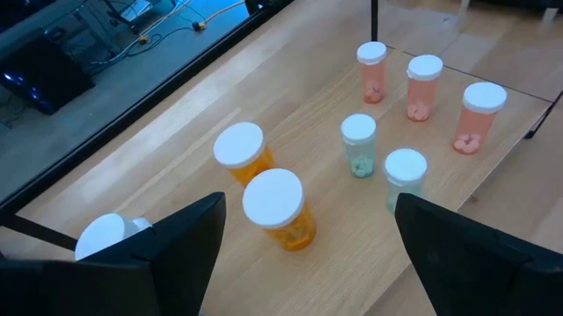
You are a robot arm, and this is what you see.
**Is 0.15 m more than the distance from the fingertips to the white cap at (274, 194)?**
Yes.

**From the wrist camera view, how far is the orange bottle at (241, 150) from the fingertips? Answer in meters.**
0.135 m.

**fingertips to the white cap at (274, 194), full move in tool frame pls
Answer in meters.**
0.017 m to the left / 0.035 m down / 0.083 m forward.

